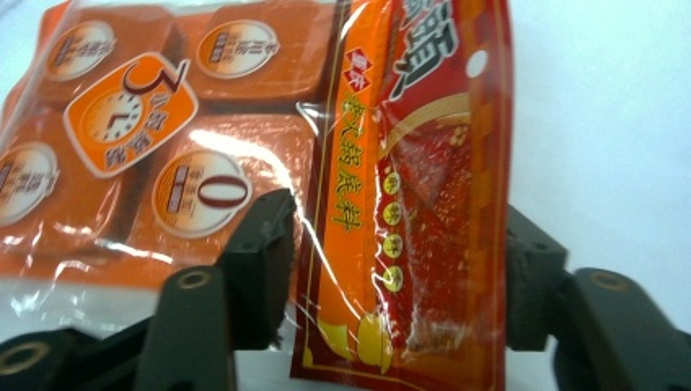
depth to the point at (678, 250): 12.5 cm
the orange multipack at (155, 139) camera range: 14.2 cm
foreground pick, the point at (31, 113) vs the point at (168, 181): the point at (168, 181)
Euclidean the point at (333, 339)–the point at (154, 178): 9.1 cm
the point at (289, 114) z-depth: 14.2 cm
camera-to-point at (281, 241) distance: 8.3 cm
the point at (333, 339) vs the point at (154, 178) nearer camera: the point at (333, 339)
